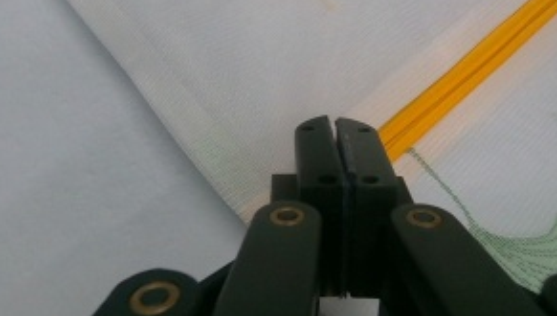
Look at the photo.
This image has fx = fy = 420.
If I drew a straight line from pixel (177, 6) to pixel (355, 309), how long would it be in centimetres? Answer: 10.9 cm.
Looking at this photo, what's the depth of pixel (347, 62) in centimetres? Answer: 14.1 cm.
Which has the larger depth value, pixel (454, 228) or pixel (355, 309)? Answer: Pixel (355, 309).
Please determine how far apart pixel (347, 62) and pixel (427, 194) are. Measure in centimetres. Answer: 5.2 cm.
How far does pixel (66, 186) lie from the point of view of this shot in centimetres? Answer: 12.5 cm.
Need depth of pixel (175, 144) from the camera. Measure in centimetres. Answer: 13.0 cm.
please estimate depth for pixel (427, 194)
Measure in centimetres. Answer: 12.9 cm.
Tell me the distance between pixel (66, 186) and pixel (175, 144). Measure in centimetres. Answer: 3.3 cm.
